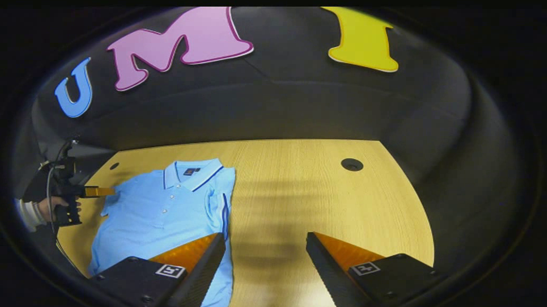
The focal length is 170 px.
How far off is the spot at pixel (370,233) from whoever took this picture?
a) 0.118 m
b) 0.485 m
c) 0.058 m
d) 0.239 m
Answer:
d
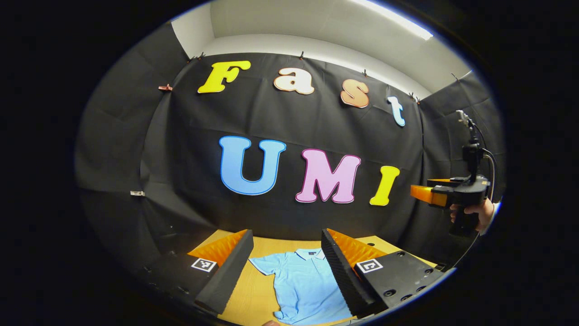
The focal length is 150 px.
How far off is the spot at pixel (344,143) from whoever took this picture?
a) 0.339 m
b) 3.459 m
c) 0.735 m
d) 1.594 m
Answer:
c
